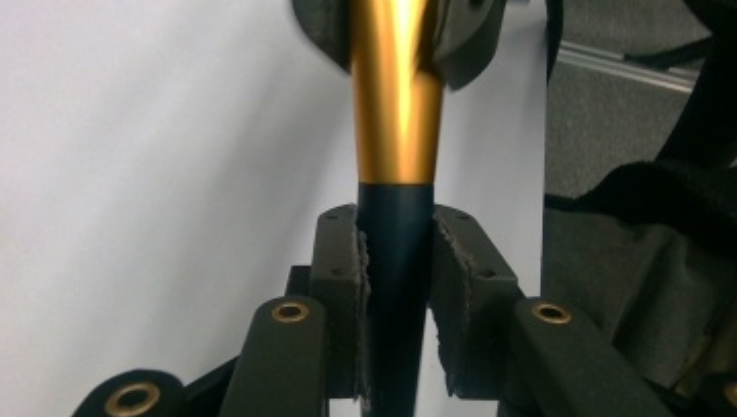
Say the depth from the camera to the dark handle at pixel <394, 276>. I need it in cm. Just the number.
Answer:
9.6
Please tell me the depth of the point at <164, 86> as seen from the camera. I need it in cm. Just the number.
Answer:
25.7
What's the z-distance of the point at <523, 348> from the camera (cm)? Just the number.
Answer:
6.8
